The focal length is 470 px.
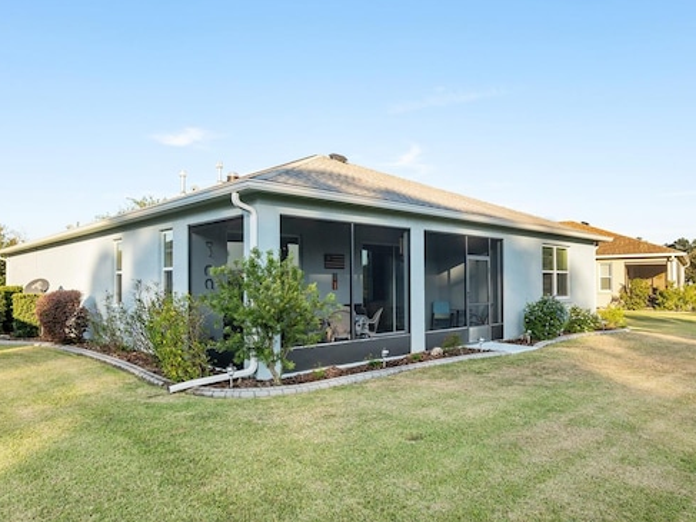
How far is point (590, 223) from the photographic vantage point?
31503mm

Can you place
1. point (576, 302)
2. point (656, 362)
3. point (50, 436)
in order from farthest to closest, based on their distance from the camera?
1. point (576, 302)
2. point (656, 362)
3. point (50, 436)

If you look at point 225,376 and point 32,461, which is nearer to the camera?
point 32,461

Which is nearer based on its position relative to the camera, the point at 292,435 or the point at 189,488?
the point at 189,488

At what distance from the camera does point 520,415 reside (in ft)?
17.2

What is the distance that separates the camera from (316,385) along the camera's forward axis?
6.75m

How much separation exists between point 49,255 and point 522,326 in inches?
582

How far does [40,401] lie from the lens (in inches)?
249

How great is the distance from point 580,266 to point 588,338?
3.05 metres

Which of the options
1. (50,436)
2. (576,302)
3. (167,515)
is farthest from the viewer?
(576,302)

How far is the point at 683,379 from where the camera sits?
7085 millimetres

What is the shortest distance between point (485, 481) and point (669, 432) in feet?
8.24

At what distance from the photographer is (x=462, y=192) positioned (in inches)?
615

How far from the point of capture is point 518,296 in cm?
1185

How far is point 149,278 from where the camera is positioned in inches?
398

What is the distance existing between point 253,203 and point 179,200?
1.85m

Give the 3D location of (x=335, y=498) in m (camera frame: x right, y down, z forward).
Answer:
(-0.09, 1.70, 3.33)

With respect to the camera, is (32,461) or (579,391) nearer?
(32,461)

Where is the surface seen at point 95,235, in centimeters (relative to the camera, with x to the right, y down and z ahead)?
(-657, -65, 1270)

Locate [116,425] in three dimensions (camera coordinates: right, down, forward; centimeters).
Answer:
(-248, 178, 516)

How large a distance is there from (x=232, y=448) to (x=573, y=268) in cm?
1241

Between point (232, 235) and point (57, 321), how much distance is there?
5723 mm

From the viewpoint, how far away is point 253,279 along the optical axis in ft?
22.0
